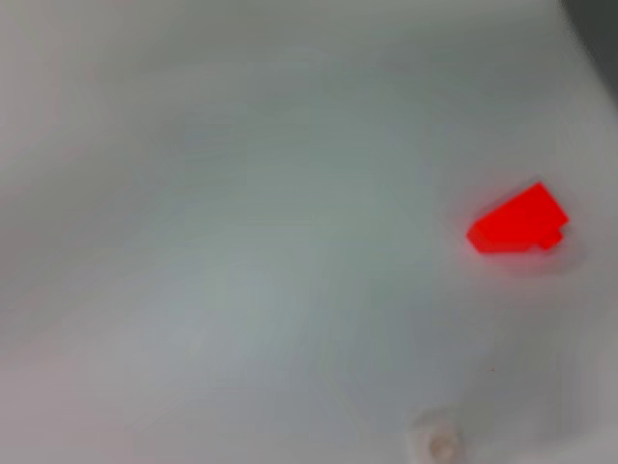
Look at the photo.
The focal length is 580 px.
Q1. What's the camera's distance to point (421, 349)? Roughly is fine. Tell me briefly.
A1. Roughly 23 centimetres from the viewpoint.

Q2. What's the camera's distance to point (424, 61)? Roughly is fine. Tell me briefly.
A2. Roughly 27 centimetres from the viewpoint.

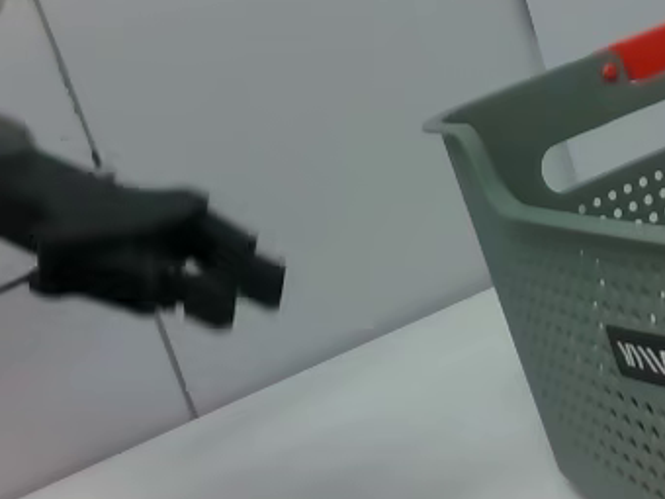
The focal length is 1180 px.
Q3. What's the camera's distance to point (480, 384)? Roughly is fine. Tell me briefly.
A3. Roughly 77 centimetres from the viewpoint.

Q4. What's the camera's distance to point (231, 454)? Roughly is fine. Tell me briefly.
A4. Roughly 81 centimetres from the viewpoint.

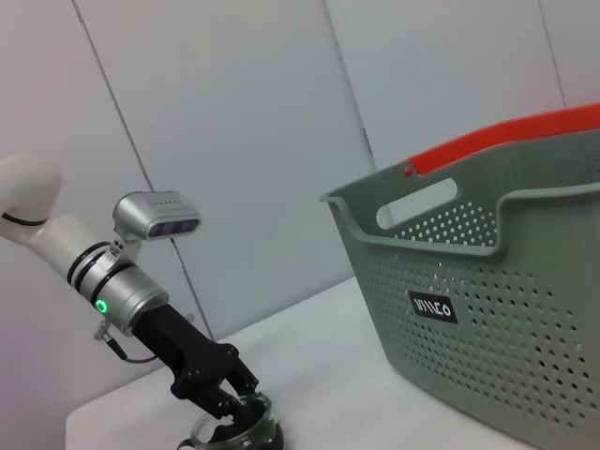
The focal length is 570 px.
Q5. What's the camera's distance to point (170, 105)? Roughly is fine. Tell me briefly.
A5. Roughly 86 centimetres from the viewpoint.

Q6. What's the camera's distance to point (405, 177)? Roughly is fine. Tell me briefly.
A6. Roughly 64 centimetres from the viewpoint.

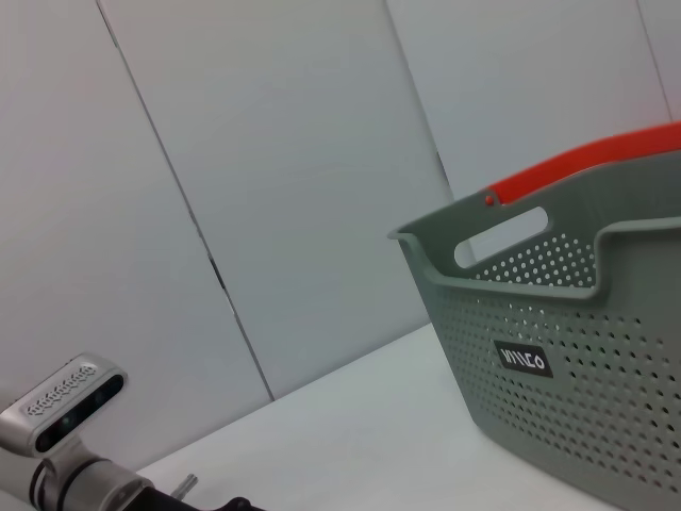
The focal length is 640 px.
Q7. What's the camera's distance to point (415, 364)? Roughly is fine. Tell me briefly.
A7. Roughly 81 centimetres from the viewpoint.

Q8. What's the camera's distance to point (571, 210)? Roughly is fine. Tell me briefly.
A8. Roughly 65 centimetres from the viewpoint.

